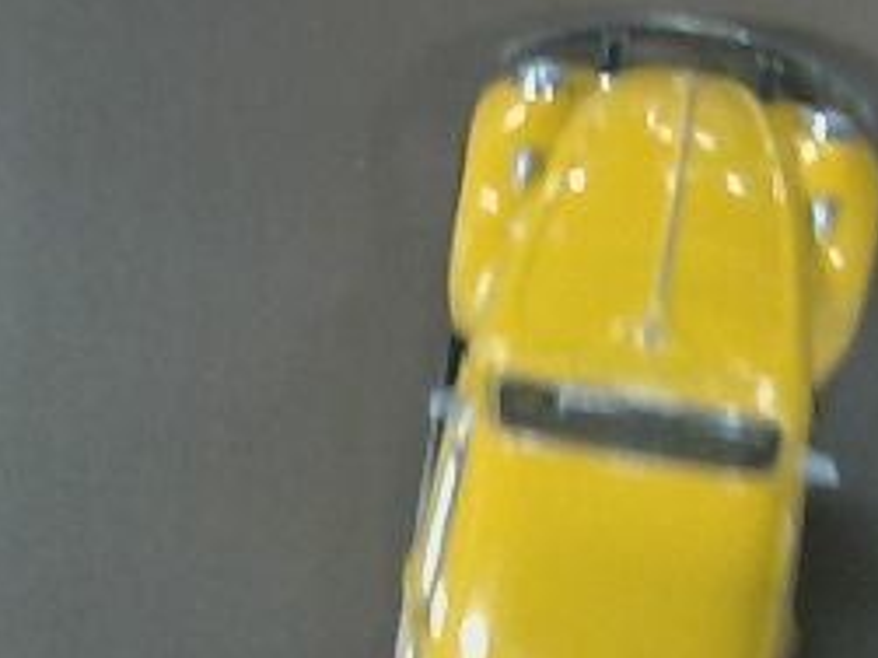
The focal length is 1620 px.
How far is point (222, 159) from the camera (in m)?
0.22
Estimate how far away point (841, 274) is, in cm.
19.4
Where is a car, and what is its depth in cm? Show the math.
Pixel: (666, 215)
Opposite edges: (421, 497), (794, 558)
Size in pixels = √((794 − 421)² + (558 − 497)²) = 378 px
Real size ≈ 4.5 cm
Depth = focal length × real size / size in pixels = 1620 × 4.5 / 378 = 19.3 cm
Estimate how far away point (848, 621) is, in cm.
22.3
